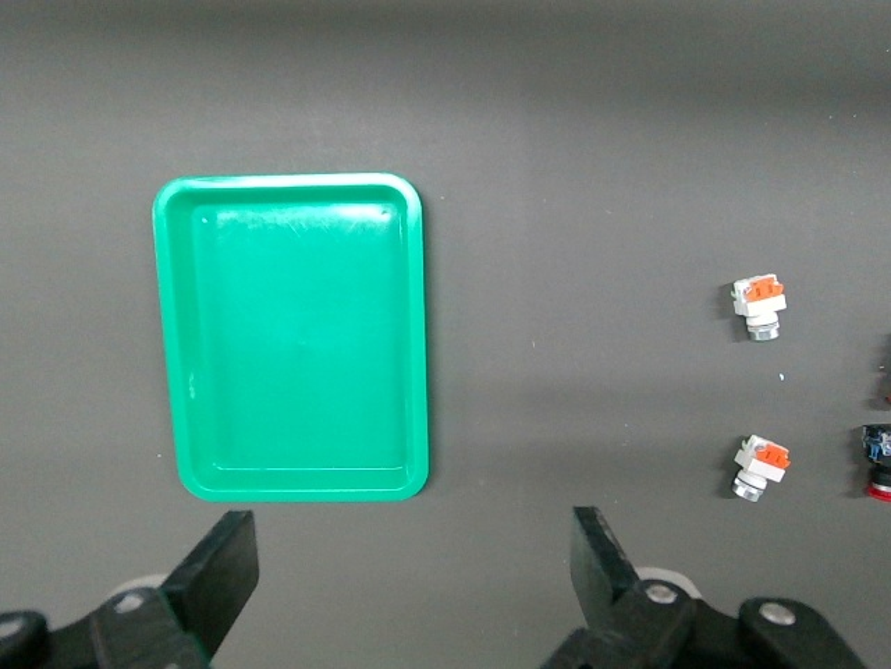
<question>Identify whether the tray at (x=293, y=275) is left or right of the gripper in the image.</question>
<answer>left</answer>
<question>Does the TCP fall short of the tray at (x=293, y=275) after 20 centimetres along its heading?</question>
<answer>yes</answer>
